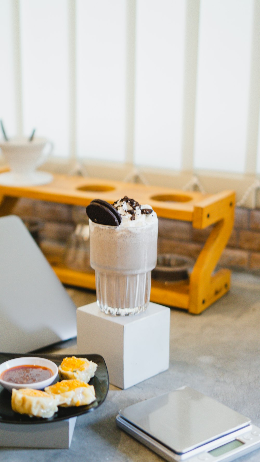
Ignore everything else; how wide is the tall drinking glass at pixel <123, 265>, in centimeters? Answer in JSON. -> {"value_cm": 7.9}
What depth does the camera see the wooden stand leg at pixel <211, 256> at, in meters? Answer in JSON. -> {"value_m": 1.235}
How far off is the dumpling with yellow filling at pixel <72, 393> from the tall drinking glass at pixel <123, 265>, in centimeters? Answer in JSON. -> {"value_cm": 17.4}
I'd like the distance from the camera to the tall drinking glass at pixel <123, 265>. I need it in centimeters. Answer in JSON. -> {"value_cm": 95.9}
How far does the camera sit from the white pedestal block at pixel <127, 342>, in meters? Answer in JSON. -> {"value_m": 0.973}
